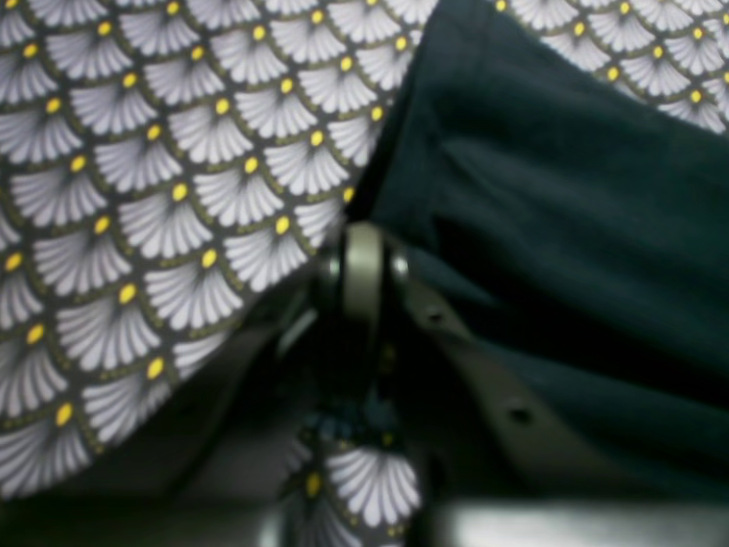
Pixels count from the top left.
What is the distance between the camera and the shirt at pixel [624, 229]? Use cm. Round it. 16
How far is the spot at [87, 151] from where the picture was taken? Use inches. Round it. 6
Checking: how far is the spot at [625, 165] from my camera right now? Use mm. 168
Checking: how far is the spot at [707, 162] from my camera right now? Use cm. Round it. 18
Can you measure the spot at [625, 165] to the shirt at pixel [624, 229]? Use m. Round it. 0.03
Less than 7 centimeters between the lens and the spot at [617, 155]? No
